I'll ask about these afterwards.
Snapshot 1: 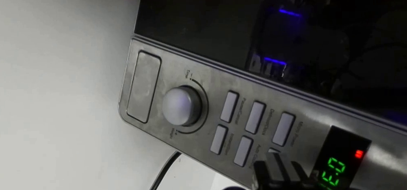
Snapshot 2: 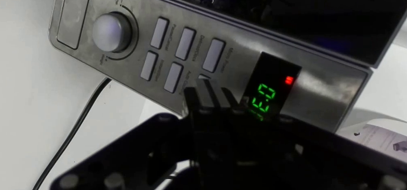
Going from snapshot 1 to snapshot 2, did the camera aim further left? no
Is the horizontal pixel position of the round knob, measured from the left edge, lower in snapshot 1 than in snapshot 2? no
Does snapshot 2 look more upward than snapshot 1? no
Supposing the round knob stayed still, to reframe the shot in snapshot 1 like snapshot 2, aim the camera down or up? down
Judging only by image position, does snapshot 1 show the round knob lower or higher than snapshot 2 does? lower
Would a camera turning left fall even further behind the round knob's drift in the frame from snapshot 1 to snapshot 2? no
